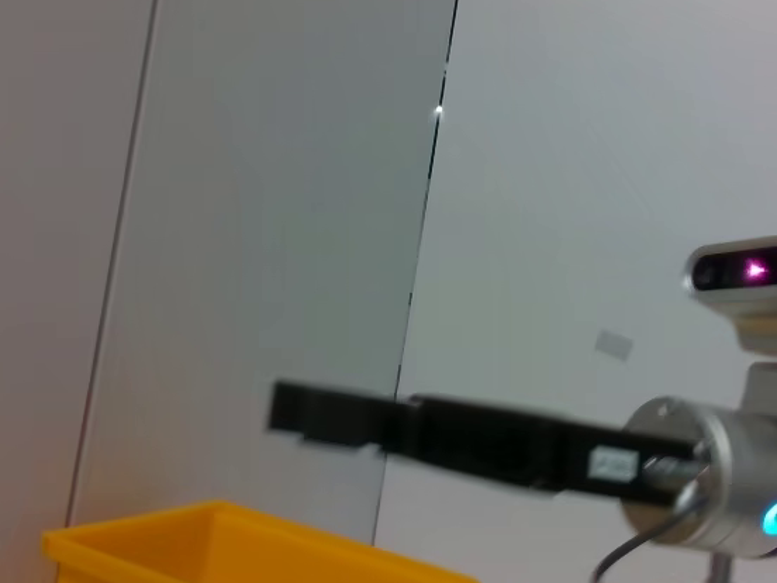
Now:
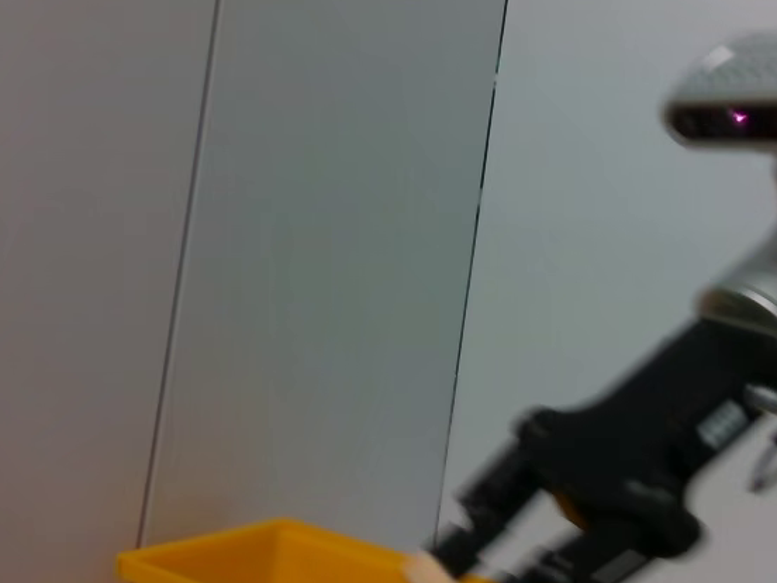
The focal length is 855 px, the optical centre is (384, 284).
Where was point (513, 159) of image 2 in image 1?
[460, 152]
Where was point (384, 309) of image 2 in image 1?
[328, 296]
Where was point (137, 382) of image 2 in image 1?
[69, 359]
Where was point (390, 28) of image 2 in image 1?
[339, 15]
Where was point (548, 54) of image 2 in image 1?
[497, 48]
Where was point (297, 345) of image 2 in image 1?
[237, 329]
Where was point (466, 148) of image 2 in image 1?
[414, 139]
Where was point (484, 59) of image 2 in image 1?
[434, 51]
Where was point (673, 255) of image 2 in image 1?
[613, 250]
